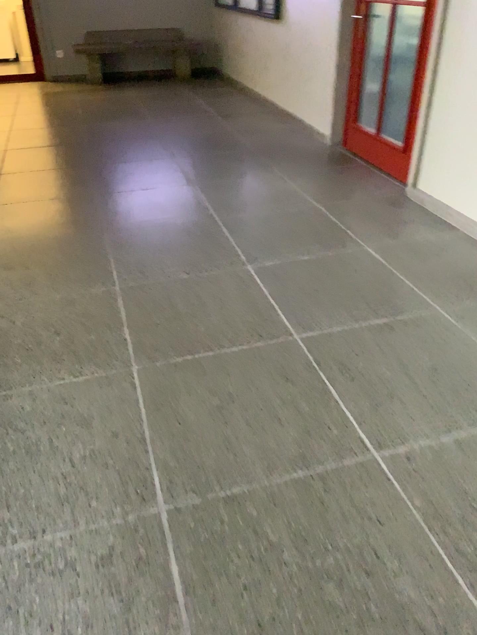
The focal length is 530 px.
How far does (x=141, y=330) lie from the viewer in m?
2.30

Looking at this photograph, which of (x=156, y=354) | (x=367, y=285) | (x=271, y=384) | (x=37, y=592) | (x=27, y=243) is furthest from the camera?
(x=27, y=243)

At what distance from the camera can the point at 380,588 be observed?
4.34 ft

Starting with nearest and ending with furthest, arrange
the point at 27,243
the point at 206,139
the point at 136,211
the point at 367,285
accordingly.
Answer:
1. the point at 367,285
2. the point at 27,243
3. the point at 136,211
4. the point at 206,139

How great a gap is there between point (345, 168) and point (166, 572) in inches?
136

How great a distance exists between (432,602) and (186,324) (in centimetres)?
141

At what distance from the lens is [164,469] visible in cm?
166

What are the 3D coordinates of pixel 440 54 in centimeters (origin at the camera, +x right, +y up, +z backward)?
(119, 151, -311)

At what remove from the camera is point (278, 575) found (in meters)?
1.36

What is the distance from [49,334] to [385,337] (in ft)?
4.70

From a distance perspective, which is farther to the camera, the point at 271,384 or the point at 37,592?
the point at 271,384

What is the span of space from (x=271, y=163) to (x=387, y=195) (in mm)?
1072

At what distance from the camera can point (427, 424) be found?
5.91 ft

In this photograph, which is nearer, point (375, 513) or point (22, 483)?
point (375, 513)

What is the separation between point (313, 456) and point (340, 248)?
5.05 ft

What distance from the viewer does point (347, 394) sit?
194cm

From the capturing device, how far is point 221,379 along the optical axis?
2018 millimetres

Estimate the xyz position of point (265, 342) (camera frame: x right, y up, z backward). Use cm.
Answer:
(12, -13, -221)

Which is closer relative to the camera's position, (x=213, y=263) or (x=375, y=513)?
(x=375, y=513)

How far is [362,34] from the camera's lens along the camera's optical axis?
3998 millimetres

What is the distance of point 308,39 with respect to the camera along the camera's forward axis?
4883mm

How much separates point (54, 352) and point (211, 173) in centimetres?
233

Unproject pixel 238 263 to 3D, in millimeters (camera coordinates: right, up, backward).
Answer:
(6, 254, -2814)
